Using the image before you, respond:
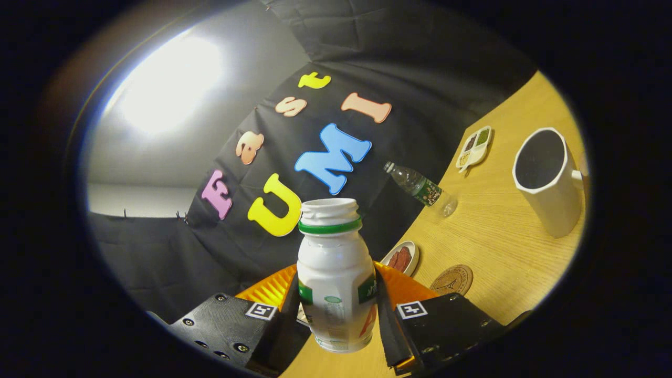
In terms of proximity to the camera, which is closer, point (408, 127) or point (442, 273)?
point (442, 273)

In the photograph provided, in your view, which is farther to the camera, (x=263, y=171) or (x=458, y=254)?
(x=263, y=171)

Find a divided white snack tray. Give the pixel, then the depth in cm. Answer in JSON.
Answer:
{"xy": [474, 147], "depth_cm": 38.8}

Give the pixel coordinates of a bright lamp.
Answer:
[168, 83]

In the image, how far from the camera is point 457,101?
599 millimetres

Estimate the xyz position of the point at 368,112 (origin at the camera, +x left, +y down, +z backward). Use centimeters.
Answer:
(-15.6, -51.7, -82.6)

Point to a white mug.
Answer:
(546, 181)

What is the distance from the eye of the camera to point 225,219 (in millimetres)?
894

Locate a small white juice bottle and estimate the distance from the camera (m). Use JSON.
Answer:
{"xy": [336, 272], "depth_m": 0.089}

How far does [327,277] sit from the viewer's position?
8.9 centimetres

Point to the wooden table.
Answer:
(499, 247)

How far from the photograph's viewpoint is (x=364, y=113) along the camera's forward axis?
0.83 metres

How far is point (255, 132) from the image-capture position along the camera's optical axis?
984mm

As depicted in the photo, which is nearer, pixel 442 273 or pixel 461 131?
pixel 442 273

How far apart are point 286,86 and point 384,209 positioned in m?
1.17

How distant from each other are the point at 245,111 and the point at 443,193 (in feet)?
4.59

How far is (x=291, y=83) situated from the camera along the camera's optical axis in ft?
3.17

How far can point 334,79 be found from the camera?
2.906ft

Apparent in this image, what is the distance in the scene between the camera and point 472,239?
0.21 meters

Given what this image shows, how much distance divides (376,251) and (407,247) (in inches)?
13.20

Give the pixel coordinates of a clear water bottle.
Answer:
(419, 187)

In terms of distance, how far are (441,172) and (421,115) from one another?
37.3 centimetres

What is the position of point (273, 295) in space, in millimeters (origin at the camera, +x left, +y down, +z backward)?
(40, 69, -81)
